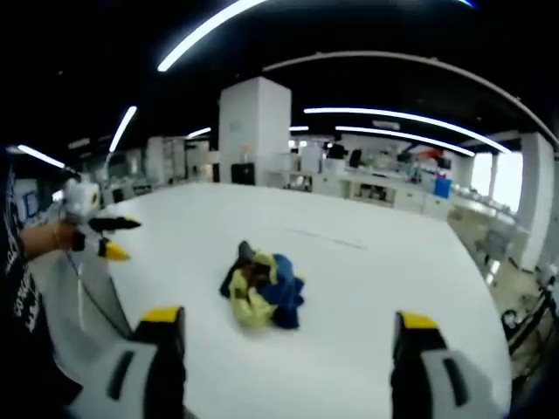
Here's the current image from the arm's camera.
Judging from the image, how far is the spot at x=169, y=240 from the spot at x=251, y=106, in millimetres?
2919 millimetres

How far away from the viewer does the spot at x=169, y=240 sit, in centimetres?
55.2 centimetres

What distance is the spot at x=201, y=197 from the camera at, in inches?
44.7 inches

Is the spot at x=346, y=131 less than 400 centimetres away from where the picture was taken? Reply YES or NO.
NO

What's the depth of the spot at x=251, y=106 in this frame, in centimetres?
257.7 centimetres

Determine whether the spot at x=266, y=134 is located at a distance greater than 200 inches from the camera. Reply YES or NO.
NO

